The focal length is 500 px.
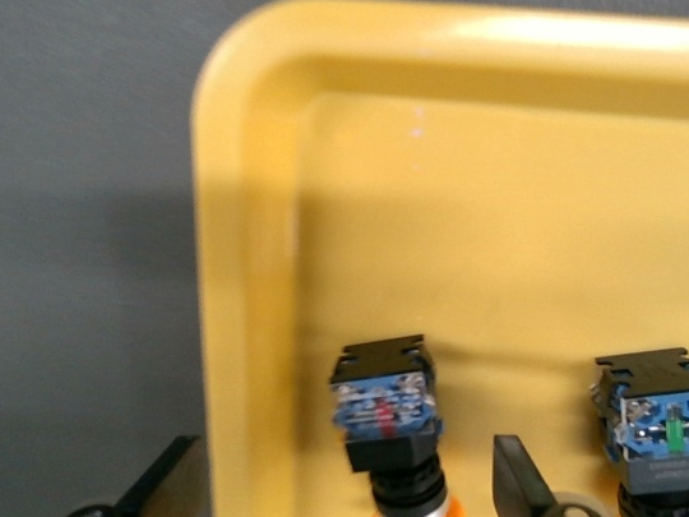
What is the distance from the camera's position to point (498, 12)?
0.429 ft

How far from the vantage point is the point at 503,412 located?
0.628 feet

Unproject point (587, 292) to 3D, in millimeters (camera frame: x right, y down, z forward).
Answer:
(88, 12, 173)

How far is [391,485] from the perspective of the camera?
0.17 meters

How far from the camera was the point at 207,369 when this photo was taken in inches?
6.77

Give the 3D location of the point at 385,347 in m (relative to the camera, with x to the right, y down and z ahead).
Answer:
(0.015, 0.033, 0.182)

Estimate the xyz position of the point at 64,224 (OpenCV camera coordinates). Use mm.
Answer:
(-111, -13, 201)

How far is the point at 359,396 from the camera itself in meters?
0.17

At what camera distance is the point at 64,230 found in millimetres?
202

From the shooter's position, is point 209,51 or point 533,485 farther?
point 209,51

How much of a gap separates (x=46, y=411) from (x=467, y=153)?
0.711 ft

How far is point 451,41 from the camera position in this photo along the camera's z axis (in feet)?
0.45

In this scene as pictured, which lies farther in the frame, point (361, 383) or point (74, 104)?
point (74, 104)

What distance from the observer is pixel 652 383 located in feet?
0.51

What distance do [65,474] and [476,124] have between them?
0.24 metres

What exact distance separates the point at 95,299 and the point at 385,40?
6.11 inches

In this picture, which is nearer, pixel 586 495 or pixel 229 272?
pixel 229 272

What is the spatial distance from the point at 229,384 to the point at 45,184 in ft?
0.35

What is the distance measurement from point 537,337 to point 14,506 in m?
0.27

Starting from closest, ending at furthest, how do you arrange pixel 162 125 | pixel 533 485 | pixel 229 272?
pixel 533 485 → pixel 229 272 → pixel 162 125

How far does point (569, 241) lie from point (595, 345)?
4.2cm

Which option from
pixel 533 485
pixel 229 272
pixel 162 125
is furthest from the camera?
pixel 162 125

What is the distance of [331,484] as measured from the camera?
0.21m
